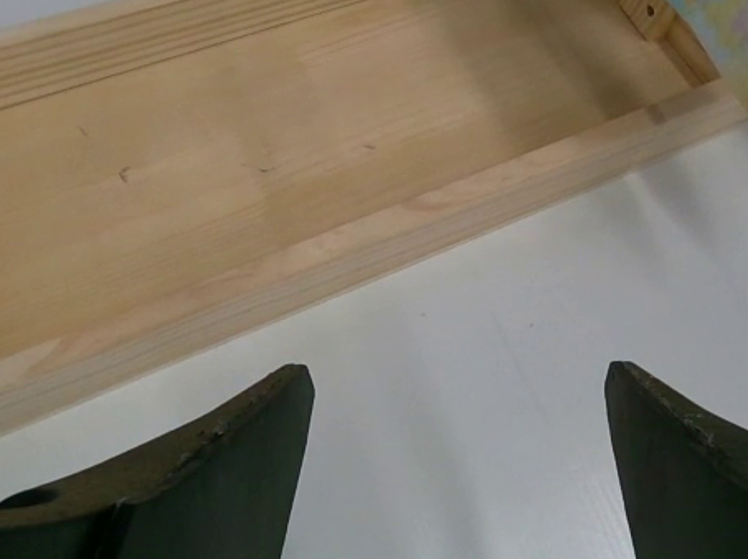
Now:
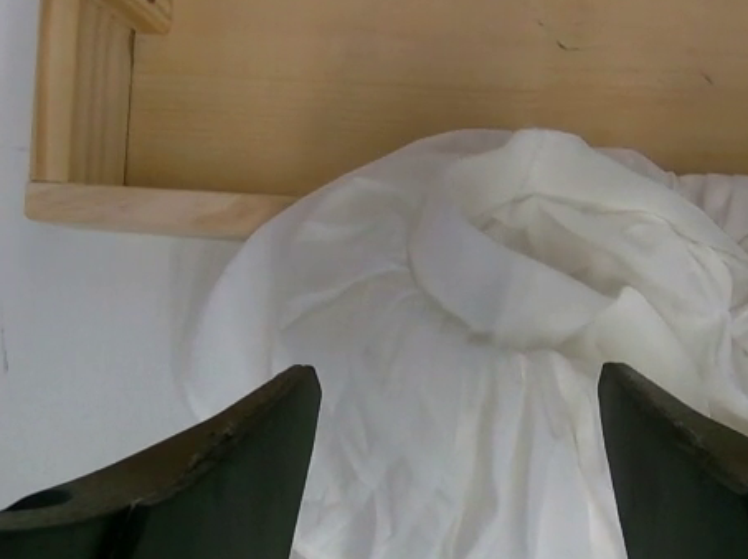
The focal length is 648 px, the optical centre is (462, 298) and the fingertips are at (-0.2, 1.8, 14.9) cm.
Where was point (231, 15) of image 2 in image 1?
[16, 254]
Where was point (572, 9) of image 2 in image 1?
[261, 147]
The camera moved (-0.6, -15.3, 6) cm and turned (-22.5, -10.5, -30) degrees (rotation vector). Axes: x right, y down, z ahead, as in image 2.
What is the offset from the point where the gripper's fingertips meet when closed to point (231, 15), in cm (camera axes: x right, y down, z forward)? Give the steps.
In image 1: (16, 254)
Lens distortion: small
Without the rotation = (16, 254) rotated by (22.5, 10.5, 30) degrees = (262, -209)
Disparity in y = -209 - 15 = -224 px
Pixels from centre = -209 - 298 = -507 px
Depth = (focal length × move down - pixels from centre × move ahead) / disparity = (648 × (-15.3) - (-507) × 6) / (-224) = (-9914.4 - (-3042)) / (-224) = -6872.4 / (-224) = 30.7 cm
Right of the camera = (x - centre x) × depth / focal length = (231 - 462) × 30.7 / 648 = -10.9 cm
Down from the camera = (y - centre y) × depth / focal length = (15 - 298) × 30.7 / 648 = -13.4 cm
Offset = (right, down, depth) - fingertips = (-10.9, -13.4, 30.7) - (-0.2, 1.8, 14.9) = (-10.7, -15.2, 15.8) cm
If I closed now, would that point be between the fingertips? no
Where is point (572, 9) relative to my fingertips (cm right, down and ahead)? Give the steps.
In image 1: (261, 147)
Lens distortion: small
Without the rotation = (261, 147) rotated by (22.5, 10.5, 30) degrees = (546, -216)
Disparity in y = -216 - 9 = -225 px
Pixels from centre = -216 - 298 = -514 px
Depth = (focal length × move down - pixels from centre × move ahead) / disparity = (648 × (-15.3) - (-514) × 6) / (-225) = (-9914.4 - (-3084)) / (-225) = -6830.4 / (-225) = 30.4 cm
Right of the camera = (x - centre x) × depth / focal length = (572 - 462) × 30.4 / 648 = 5.2 cm
Down from the camera = (y - centre y) × depth / focal length = (9 - 298) × 30.4 / 648 = -13.6 cm
Offset = (right, down, depth) - fingertips = (5.2, -13.6, 30.4) - (-0.2, 1.8, 14.9) = (5.4, -15.4, 15.5) cm
If I closed now, would that point be between the fingertips? no
